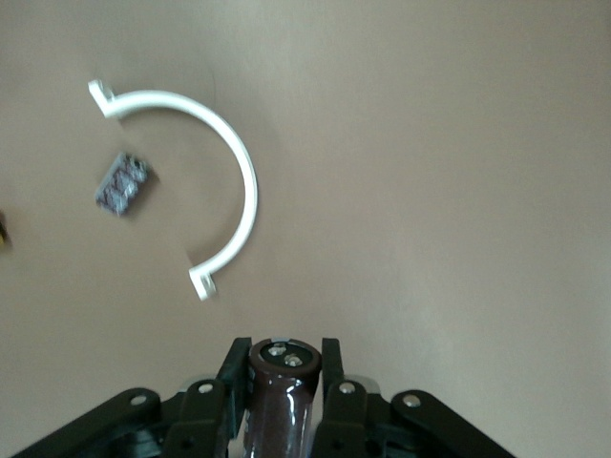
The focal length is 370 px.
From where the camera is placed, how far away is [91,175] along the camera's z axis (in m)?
0.332

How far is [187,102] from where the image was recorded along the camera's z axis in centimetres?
29.5

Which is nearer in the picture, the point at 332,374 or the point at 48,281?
the point at 332,374

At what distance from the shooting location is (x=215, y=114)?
0.320 metres

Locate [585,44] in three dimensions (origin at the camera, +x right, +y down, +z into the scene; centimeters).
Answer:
(23.3, -15.9, 30.9)

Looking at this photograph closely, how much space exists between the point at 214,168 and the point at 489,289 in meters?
0.283

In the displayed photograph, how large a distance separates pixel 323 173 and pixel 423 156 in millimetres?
90

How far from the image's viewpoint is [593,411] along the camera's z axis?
0.384 m

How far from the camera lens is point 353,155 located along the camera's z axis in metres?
0.328

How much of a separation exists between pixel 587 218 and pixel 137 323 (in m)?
0.440

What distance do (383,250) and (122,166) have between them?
23.9 centimetres

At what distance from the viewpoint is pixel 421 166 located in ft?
1.084

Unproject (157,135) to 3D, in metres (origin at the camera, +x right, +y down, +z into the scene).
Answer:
(-0.133, -0.086, 0.324)

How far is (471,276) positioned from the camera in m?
0.353

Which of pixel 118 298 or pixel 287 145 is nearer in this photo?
pixel 287 145

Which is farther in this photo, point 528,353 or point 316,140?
point 528,353

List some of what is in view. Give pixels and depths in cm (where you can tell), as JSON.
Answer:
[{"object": "small dark chip", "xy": [125, 182], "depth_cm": 30.6}, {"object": "capacitor", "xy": [282, 391], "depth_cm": 13.2}, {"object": "white half-ring clamp", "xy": [250, 190]}]

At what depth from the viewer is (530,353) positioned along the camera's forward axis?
37.0 cm
